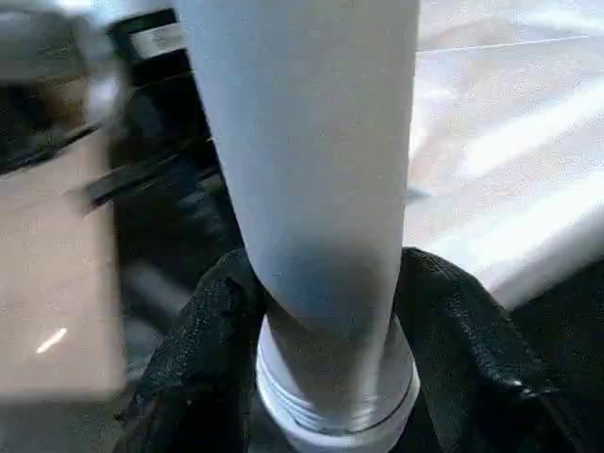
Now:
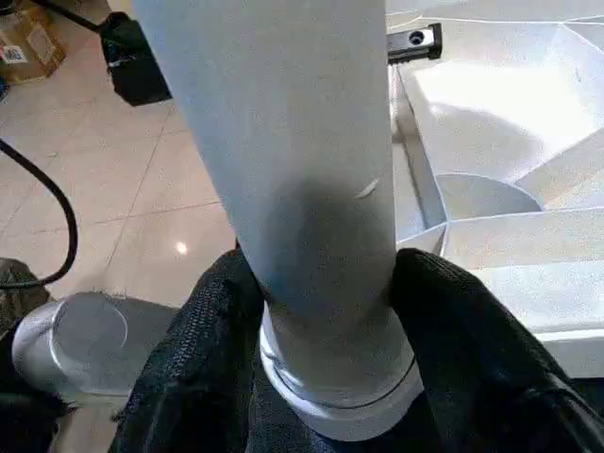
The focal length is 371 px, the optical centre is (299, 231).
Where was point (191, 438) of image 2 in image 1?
on the gripper
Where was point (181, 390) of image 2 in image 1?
on the gripper
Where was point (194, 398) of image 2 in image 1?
on the gripper
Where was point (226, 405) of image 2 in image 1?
on the gripper
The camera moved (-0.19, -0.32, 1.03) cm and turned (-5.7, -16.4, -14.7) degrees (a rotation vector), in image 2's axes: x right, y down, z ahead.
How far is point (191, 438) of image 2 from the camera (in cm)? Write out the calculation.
In image 1: it moves with the camera, so can't triangulate
Estimated depth ≈ 6.2 cm
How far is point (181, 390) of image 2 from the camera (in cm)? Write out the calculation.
In image 1: it moves with the camera, so can't triangulate
Estimated depth ≈ 6.3 cm
